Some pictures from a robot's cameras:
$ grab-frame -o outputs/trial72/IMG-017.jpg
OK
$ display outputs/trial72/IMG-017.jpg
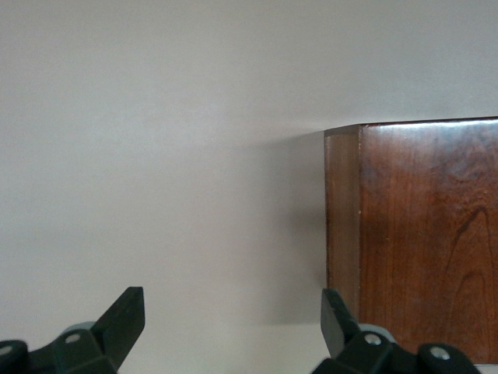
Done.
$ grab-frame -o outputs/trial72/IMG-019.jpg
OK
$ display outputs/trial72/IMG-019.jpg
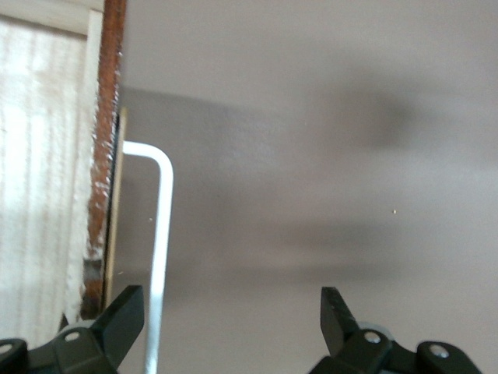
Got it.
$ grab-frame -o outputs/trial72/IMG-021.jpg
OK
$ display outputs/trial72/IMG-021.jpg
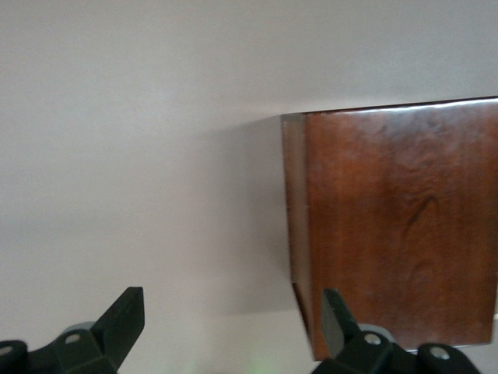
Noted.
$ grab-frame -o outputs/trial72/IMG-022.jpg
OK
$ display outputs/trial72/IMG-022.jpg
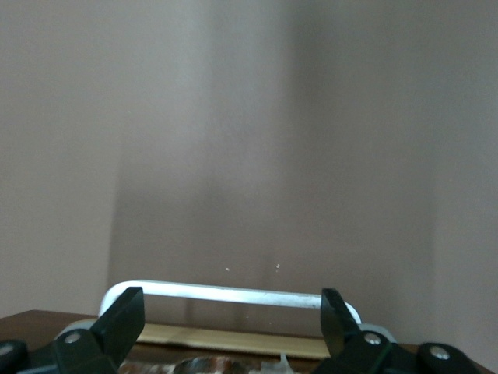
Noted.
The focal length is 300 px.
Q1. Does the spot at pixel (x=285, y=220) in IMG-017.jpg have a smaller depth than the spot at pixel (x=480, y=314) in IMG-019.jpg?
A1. No.

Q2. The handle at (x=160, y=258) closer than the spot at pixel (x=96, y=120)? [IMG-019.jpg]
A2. No.

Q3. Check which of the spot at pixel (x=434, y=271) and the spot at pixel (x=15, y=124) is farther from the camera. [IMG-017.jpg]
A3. spot at pixel (x=15, y=124)

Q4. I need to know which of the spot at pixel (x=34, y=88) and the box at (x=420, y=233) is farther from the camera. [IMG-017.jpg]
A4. spot at pixel (x=34, y=88)

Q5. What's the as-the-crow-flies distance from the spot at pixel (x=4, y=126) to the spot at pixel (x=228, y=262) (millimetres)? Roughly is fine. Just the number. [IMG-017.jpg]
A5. 527

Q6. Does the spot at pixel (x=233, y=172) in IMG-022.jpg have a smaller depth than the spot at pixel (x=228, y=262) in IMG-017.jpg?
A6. Yes.

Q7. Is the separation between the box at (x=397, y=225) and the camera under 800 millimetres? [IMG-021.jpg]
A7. Yes.

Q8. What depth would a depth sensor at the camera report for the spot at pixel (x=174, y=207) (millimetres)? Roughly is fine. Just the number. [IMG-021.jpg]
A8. 588

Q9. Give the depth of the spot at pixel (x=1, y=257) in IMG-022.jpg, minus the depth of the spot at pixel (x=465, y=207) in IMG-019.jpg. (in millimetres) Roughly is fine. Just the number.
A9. -100

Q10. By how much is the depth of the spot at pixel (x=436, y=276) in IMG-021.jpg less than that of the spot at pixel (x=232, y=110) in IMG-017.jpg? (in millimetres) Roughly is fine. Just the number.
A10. 183

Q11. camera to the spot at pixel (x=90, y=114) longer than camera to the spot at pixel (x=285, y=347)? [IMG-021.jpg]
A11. No.

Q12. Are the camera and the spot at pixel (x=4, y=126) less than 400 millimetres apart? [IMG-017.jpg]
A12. No.

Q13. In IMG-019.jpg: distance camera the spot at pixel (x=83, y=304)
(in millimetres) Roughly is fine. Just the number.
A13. 147

